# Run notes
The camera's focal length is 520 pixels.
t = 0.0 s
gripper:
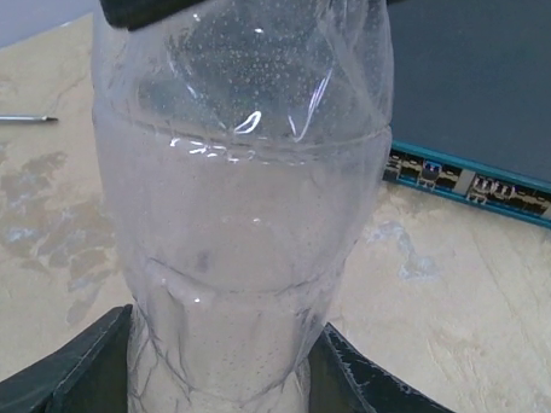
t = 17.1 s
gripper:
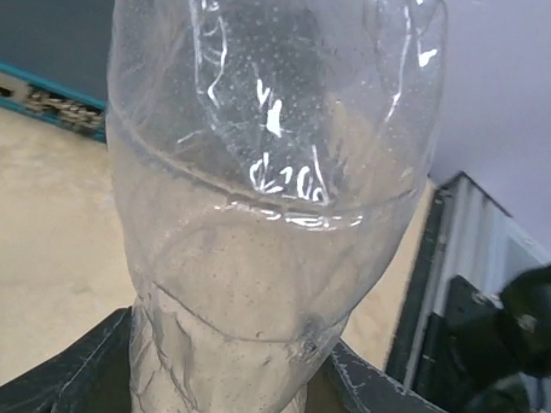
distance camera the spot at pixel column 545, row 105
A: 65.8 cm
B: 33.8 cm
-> A
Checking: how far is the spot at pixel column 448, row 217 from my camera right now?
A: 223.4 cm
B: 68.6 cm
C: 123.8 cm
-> B
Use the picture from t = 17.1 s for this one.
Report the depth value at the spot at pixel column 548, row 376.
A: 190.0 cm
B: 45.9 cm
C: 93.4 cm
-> B
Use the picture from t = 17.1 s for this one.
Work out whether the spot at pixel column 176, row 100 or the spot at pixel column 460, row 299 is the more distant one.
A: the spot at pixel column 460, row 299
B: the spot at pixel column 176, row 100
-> A
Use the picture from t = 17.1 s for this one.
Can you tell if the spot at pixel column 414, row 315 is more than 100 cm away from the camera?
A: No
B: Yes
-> A
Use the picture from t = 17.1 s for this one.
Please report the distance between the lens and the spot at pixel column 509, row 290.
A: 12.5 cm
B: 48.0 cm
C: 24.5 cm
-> B
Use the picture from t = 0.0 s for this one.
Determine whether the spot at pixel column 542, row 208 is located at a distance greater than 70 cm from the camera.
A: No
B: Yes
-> A
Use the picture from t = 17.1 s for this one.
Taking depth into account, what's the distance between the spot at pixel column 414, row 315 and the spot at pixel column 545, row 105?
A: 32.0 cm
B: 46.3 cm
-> A
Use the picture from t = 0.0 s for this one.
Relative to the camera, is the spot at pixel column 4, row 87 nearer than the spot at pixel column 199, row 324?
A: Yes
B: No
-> B
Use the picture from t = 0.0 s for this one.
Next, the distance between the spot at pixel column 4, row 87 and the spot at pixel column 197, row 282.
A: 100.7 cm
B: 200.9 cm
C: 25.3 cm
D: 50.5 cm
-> D
